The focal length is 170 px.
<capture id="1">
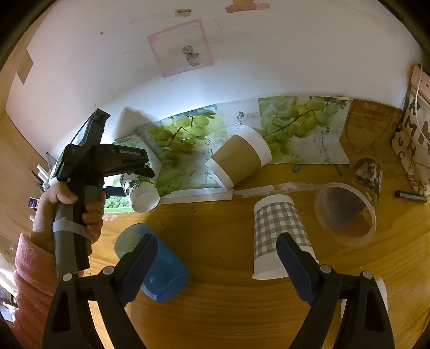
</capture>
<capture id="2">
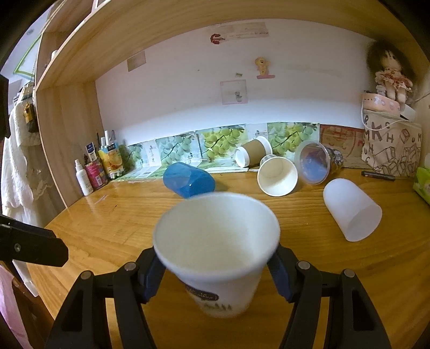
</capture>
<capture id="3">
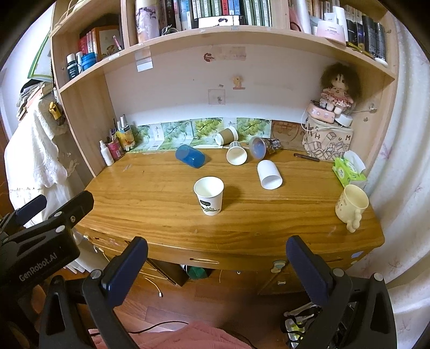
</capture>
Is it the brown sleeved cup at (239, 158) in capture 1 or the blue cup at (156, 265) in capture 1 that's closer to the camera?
the blue cup
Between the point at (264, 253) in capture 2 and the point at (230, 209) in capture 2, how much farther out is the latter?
3.4 centimeters
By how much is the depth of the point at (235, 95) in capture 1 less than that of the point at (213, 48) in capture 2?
13.5 centimeters
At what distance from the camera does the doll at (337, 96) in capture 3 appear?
42.3 centimeters
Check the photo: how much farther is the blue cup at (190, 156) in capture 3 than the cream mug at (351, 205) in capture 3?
24.8 centimeters
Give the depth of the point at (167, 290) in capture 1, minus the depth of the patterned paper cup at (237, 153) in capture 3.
-41.4 centimeters
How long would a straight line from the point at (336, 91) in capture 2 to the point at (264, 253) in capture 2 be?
49.7 centimeters
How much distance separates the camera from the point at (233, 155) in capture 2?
49.4 centimeters
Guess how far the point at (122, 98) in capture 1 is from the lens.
20.3 centimeters
